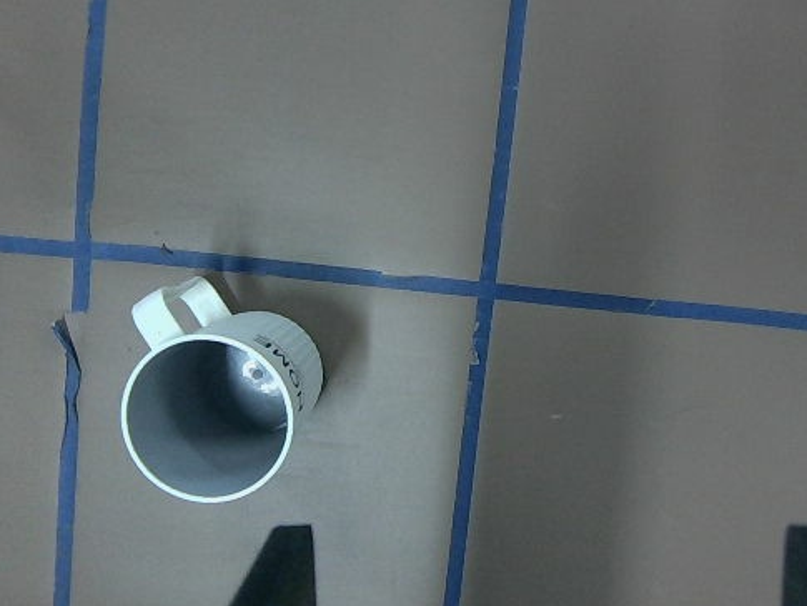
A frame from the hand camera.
The gripper must shift which way to line up with the cup at (215, 408), left or right? Tell me briefly.
Looks like left.
Tell me how much farther the gripper must advance to line up with the cup at (215, 408). Tell me briefly.
Estimated 26.5 cm.
